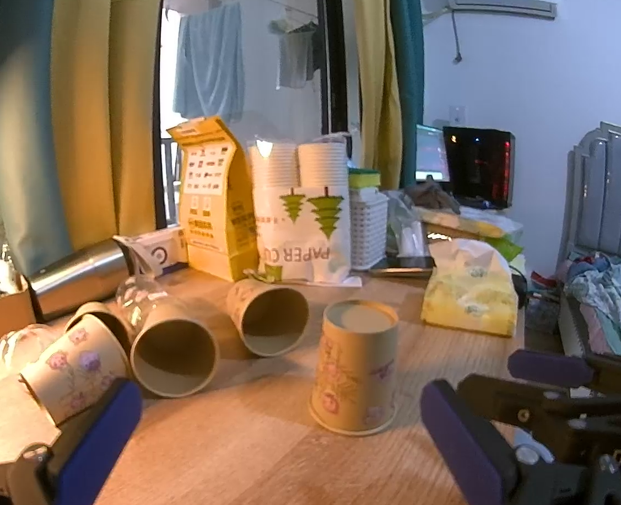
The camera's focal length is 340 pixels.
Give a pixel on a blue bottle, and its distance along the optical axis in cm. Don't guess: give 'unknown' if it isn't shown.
unknown

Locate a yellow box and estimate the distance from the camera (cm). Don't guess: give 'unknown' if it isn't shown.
column 215, row 207, 50.4cm

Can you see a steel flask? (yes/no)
Yes

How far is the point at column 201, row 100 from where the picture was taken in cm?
153.2cm

